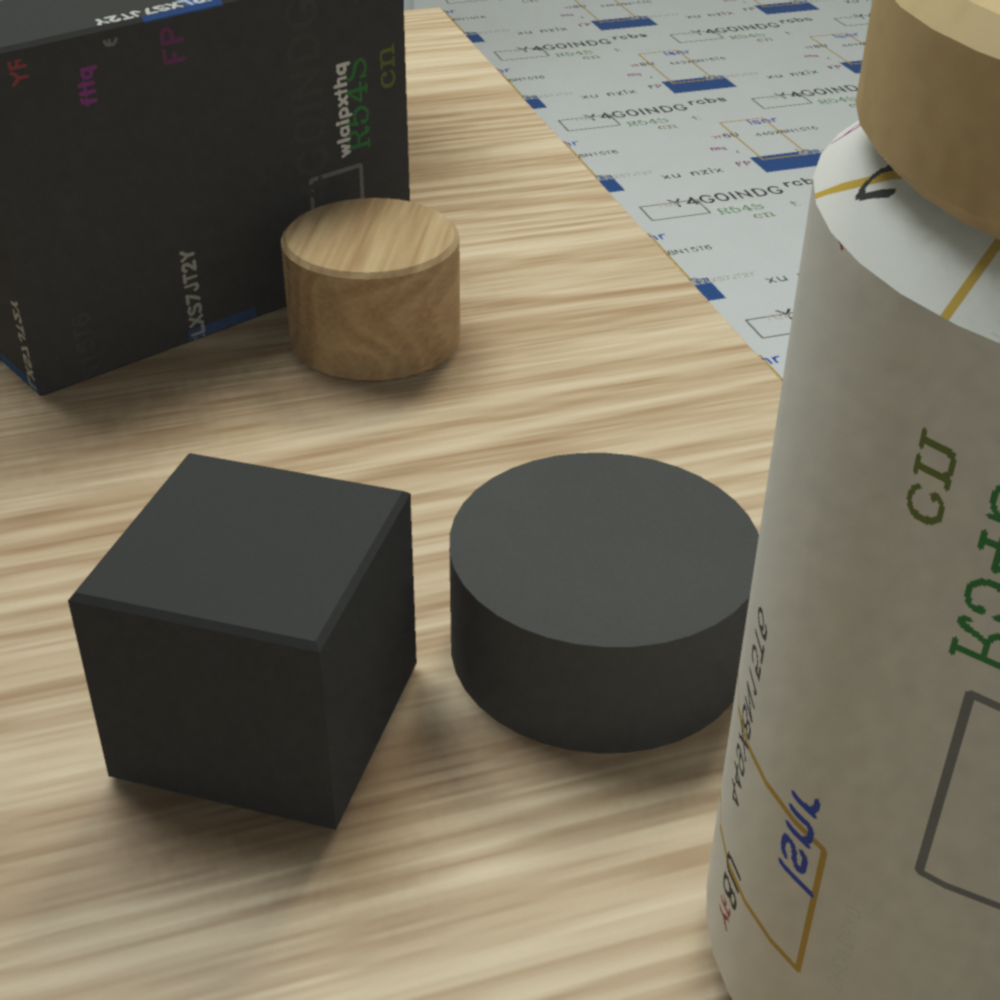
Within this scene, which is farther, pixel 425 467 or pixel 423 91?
pixel 423 91

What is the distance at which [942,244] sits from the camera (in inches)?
4.10

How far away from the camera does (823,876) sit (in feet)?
0.456

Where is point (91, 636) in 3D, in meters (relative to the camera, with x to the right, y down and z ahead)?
(-0.054, 0.018, 0.183)

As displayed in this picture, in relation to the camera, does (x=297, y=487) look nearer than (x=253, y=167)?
Yes

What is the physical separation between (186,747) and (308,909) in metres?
0.028

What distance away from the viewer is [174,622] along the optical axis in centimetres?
17.7

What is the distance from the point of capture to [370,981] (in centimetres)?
17.4

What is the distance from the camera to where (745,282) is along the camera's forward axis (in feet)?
5.310

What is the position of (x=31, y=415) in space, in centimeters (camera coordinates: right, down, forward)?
(-9.3, -1.7, 27.7)

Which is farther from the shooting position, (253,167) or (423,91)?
(423,91)

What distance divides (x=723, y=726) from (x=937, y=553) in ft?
0.339

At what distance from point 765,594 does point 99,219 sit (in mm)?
181

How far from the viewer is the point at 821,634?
0.417 feet

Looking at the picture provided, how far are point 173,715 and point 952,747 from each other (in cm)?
10.8

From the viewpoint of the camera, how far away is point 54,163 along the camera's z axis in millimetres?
260

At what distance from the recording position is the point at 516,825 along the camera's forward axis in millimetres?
194
